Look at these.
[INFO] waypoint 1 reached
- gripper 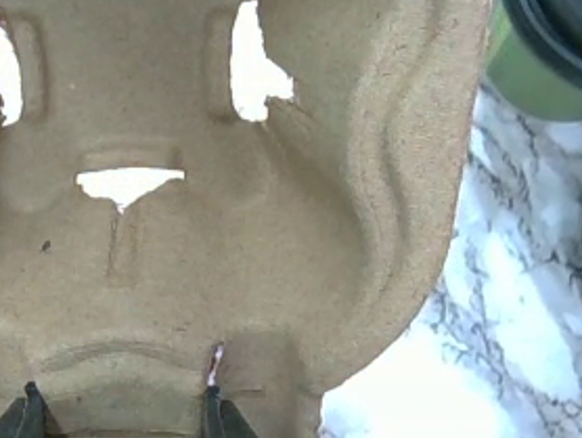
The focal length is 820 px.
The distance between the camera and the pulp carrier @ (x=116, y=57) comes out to 15.3 cm.
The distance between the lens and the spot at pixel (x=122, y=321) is 14.0 cm.
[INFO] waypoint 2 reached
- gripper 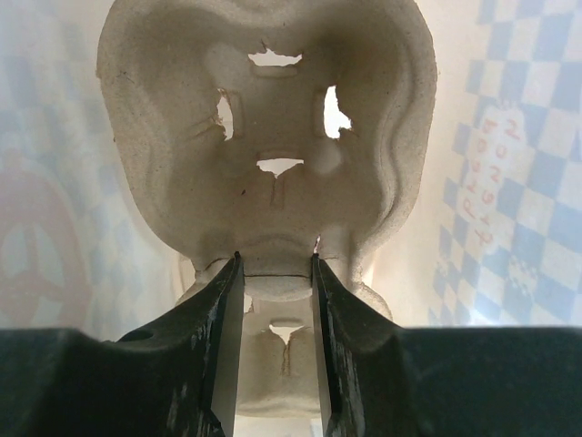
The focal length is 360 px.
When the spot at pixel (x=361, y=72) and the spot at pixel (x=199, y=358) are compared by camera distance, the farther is the spot at pixel (x=361, y=72).
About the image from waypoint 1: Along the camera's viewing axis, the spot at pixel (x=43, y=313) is 14.1 cm out.
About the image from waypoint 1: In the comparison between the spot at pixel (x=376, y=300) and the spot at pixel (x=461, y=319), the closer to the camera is the spot at pixel (x=376, y=300).
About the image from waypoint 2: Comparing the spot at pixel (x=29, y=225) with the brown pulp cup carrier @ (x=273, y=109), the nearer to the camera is the brown pulp cup carrier @ (x=273, y=109).
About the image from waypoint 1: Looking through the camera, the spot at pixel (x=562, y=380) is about 36.2 cm away.
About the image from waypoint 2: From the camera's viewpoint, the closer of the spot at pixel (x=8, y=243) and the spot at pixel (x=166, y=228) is the spot at pixel (x=166, y=228).
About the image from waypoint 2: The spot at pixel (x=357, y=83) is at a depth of 12.9 cm.
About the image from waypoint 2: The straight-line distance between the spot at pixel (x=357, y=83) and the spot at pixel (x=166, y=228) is 8.9 cm.
